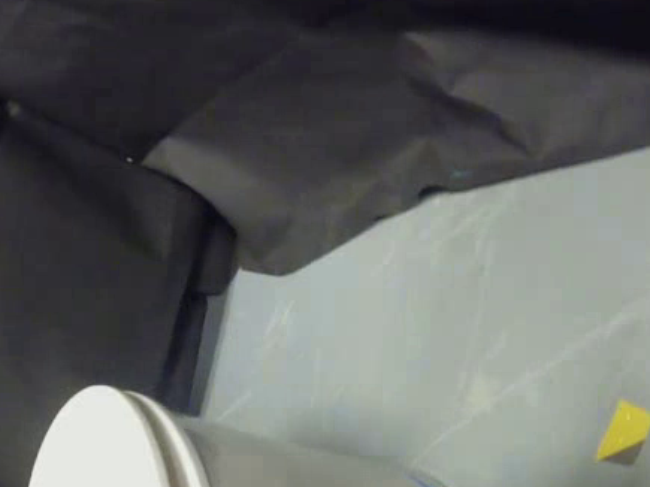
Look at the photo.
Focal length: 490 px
which is deeper point [587, 295] or point [327, 187]
Farther: point [327, 187]
Seen from the camera, which is farther off, point [465, 447] or point [307, 47]?
My answer is point [307, 47].
How far is point [405, 54] to point [322, 15], in cm? Round it.
That's roughly 11 cm.
What is the direct line distance between point [307, 47] and point [465, 447], in cm? Round it.
Just about 53 cm.
Depth of point [507, 132] from the viewer, in cm? Round it.
About 53 cm.
